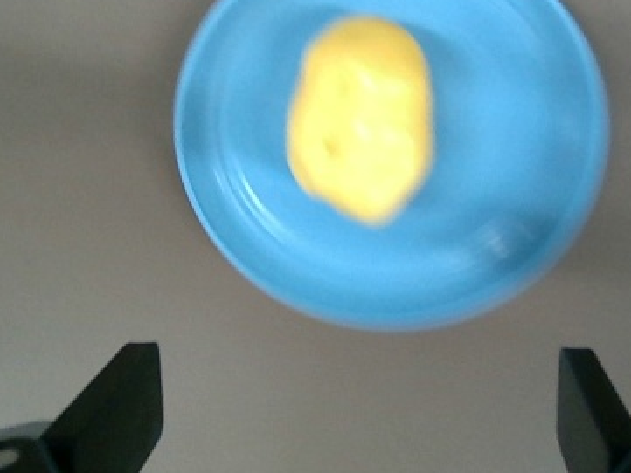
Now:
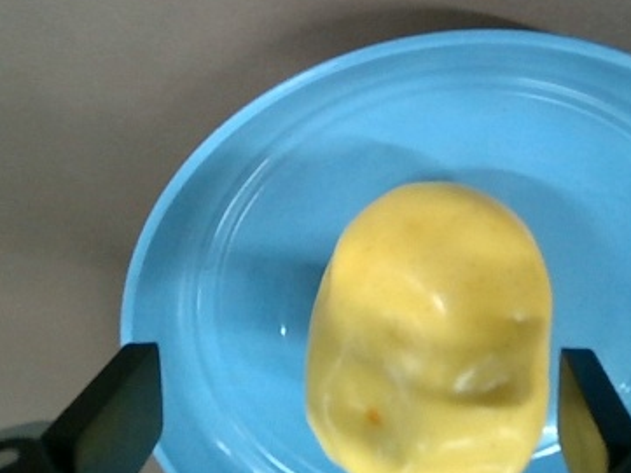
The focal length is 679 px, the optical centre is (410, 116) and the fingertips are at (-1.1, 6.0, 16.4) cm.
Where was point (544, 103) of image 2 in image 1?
out of view
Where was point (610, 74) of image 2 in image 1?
out of view
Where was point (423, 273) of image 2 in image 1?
[356, 57]
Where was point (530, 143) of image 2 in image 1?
[421, 4]
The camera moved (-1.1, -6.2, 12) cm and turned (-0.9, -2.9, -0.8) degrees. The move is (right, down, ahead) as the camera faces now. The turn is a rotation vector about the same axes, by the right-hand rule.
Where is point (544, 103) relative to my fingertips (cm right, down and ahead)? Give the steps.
Match in image 1: out of view, so can't triangulate
Estimated depth ~ 17.5 cm
Right of the camera = (x - centre x) * depth / focal length = (544 - 410) * 17.5 / 679 = 3.5 cm
Down from the camera = (y - centre y) * depth / focal length = (103 - 116) * 17.5 / 679 = -0.3 cm
From the fingertips = (right, down, depth) - fingertips = (3.5, -0.3, 17.5) - (-1.1, 6.0, 16.4) = (4.6, -6.3, 1.1) cm
Between the fingers? no
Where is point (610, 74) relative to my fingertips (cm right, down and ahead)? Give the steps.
Match in image 1: out of view, so can't triangulate
Estimated depth ~ 16.6 cm
Right of the camera = (x - centre x) * depth / focal length = (610 - 410) * 16.6 / 679 = 4.9 cm
Down from the camera = (y - centre y) * depth / focal length = (74 - 116) * 16.6 / 679 = -1.0 cm
From the fingertips = (right, down, depth) - fingertips = (4.9, -1.0, 16.6) - (-1.1, 6.0, 16.4) = (6.0, -7.0, 0.2) cm
Between the fingers? no
